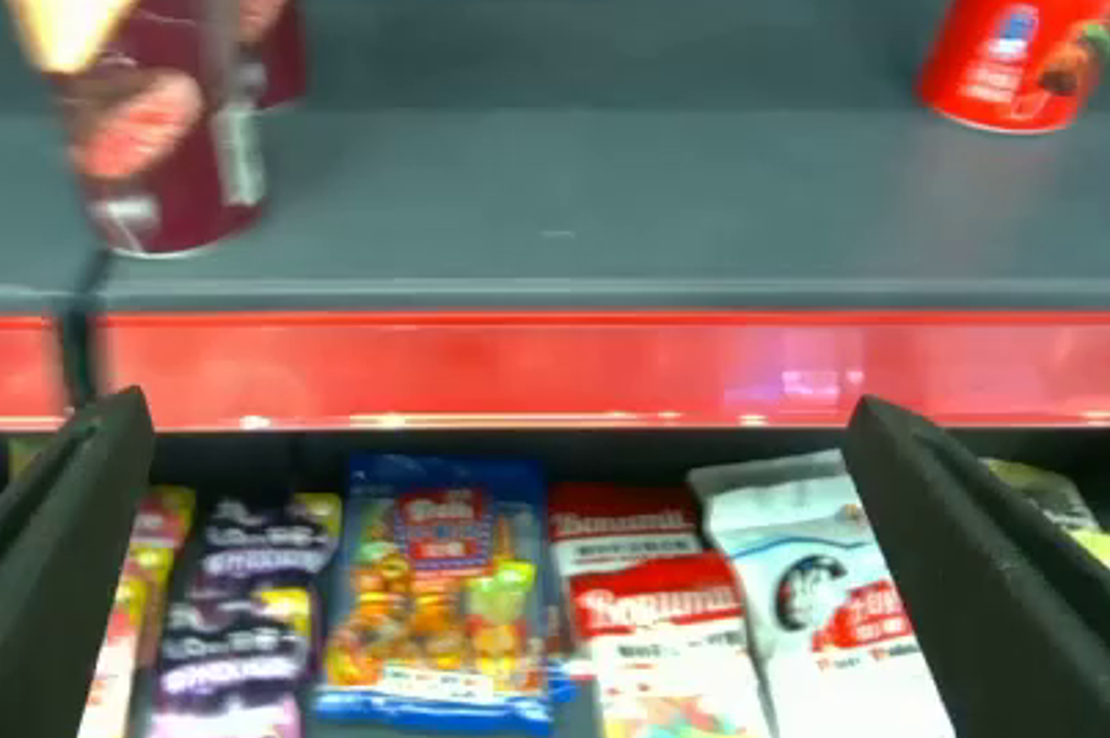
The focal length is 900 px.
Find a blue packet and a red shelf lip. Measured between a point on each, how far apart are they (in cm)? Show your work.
Blue packet: at (433, 665), depth ≈ 63.2 cm
Red shelf lip: at (301, 370), depth ≈ 30.5 cm
Offset across the image ≈ 17.7 cm
Depth offset = 63.2 − 30.5 = 32.7 cm
Total distance = √(offset across the image² + depth offset²) = √(17.7² + 32.7²) = 37.2 cm
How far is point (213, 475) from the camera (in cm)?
77.0
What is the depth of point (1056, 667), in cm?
8.5
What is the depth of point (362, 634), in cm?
64.6
